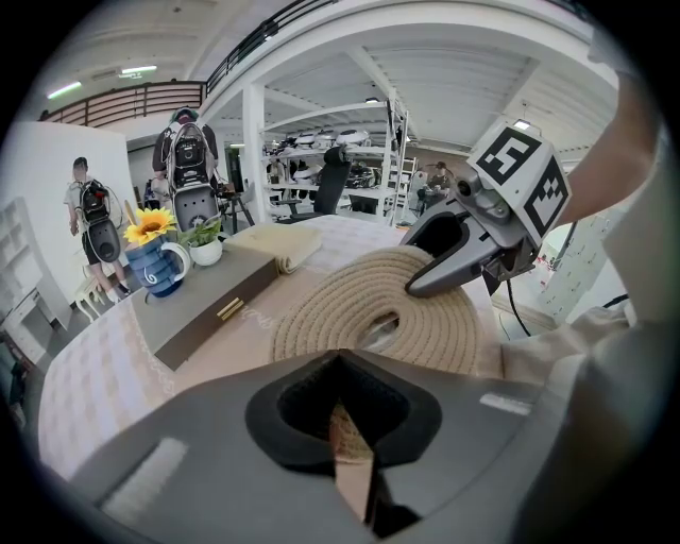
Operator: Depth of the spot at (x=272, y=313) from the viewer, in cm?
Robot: 22.7 cm
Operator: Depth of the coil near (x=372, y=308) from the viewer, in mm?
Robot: 146 mm
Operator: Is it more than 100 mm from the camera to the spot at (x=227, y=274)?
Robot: yes
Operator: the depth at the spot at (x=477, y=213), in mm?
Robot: 123 mm
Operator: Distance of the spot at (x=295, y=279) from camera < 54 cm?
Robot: yes
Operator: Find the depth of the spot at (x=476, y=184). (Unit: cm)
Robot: 11.1 cm
